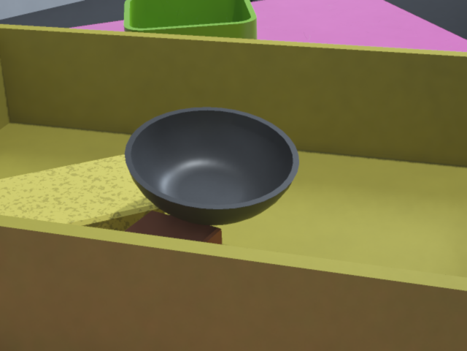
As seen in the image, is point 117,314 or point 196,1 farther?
point 196,1

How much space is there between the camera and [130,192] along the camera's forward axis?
0.48 metres

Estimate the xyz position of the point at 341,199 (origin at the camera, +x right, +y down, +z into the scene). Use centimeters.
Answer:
(6.4, 1.5, 52.2)

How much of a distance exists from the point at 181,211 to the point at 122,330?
6.2 cm

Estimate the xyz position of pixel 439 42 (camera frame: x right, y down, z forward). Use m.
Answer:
(0.185, -0.119, 0.787)

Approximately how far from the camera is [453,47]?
0.77 metres

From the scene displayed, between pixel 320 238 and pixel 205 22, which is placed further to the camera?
pixel 205 22

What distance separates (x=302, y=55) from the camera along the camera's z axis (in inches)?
21.98

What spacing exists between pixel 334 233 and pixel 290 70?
12.8 centimetres

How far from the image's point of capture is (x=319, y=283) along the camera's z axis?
12.78 inches

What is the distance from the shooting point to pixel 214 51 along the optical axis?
0.58 metres

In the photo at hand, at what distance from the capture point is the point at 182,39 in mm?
580

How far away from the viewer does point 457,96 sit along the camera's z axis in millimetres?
538

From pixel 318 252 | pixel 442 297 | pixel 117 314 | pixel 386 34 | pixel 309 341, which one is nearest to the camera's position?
pixel 442 297

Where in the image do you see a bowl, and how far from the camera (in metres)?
(211,164), 0.458 metres

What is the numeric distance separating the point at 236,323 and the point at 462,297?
8.9 centimetres

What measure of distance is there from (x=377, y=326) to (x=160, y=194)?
12.3 centimetres

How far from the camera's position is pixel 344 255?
0.47 m
